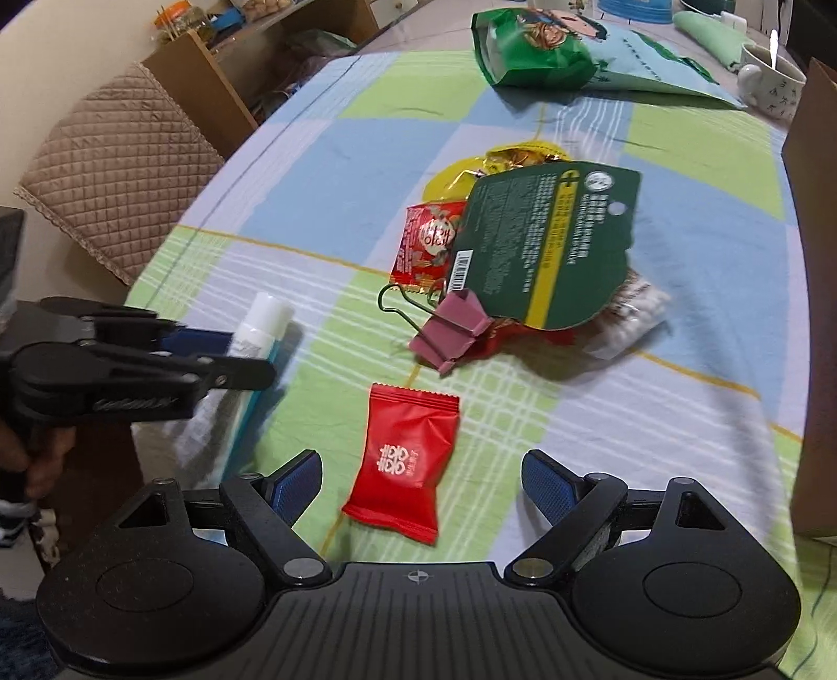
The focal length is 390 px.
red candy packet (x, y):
column 405, row 461
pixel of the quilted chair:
column 115, row 167
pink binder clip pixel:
column 449, row 329
